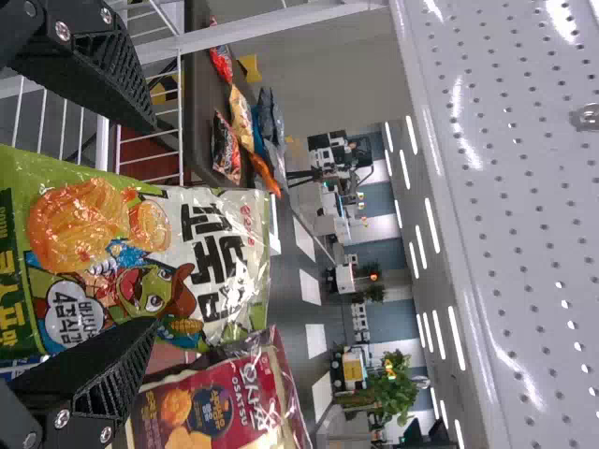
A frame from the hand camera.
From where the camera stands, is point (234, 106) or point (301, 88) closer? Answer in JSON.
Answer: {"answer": "point (234, 106)"}
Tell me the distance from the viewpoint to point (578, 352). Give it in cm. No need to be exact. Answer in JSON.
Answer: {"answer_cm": 28}
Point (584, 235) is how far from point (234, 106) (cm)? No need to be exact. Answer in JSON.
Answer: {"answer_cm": 133}
